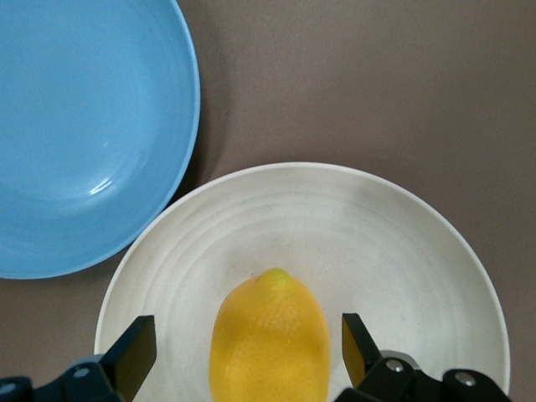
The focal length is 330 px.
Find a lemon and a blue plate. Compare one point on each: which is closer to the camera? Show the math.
Lemon: at (270, 335), depth ≈ 14.0 cm
Blue plate: at (101, 98), depth ≈ 18.9 cm
Compare the depths: 14.0 < 18.9
Closer: lemon
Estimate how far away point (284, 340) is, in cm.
14.0
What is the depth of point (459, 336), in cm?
18.3
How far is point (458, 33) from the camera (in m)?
0.191
